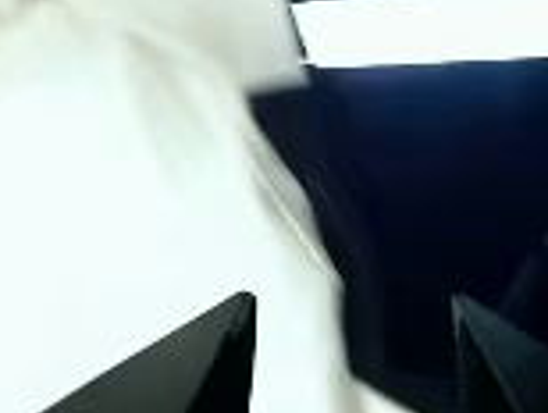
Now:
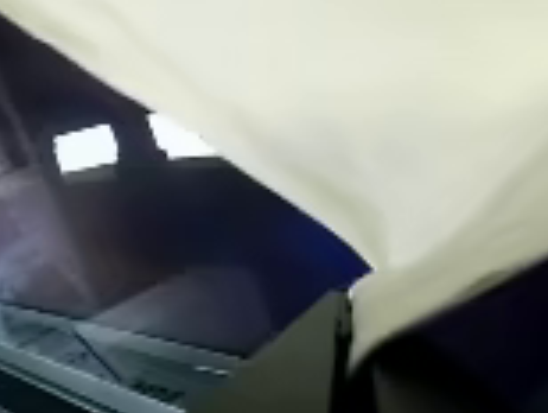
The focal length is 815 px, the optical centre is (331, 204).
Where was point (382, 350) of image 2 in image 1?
on the gripper
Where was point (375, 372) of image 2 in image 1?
on the gripper
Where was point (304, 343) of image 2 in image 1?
on the gripper
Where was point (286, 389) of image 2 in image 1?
on the gripper
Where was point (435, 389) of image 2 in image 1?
on the gripper
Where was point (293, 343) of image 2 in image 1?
on the gripper
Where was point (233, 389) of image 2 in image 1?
on the gripper
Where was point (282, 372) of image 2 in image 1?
on the gripper
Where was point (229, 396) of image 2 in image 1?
on the gripper
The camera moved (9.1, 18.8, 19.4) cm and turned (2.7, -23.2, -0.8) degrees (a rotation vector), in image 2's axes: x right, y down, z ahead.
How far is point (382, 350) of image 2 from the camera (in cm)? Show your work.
Same point in image 1: it moves with the camera, so can't triangulate
Depth ≈ 13.2 cm
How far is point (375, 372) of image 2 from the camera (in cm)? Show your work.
Same point in image 1: it moves with the camera, so can't triangulate
Depth ≈ 12.6 cm
